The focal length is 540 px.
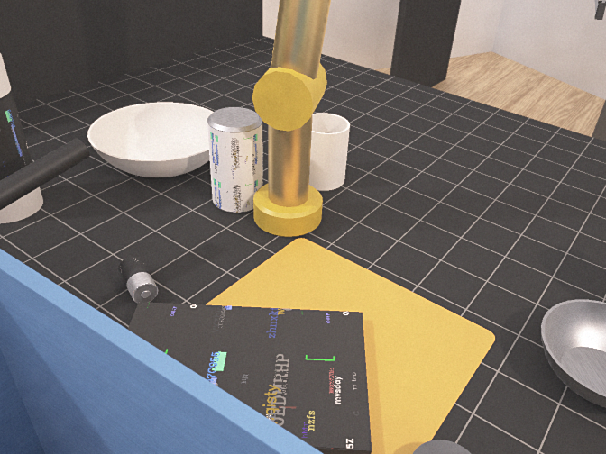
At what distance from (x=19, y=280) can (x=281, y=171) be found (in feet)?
1.289

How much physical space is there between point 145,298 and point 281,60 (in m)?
0.282

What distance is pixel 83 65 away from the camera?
1007 mm

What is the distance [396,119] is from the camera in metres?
0.972

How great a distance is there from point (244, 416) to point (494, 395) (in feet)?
1.146

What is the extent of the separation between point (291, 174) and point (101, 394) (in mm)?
396

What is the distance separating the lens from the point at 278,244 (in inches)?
25.96

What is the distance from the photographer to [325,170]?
0.745m

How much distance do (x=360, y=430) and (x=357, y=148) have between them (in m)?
0.525

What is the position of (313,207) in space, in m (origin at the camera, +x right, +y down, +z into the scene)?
(0.013, -0.024, 0.665)

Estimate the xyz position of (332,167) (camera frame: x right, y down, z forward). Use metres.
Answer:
(0.041, -0.083, 0.744)

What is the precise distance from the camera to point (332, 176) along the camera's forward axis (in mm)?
753

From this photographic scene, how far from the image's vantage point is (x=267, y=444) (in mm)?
202

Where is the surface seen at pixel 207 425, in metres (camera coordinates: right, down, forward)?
(-0.039, 0.081, 0.224)

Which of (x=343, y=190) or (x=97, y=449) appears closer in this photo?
(x=97, y=449)

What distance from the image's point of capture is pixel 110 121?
0.812 m

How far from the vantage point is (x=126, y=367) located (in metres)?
0.245

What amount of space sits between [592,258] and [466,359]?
0.866 feet

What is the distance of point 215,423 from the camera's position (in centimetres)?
21.9
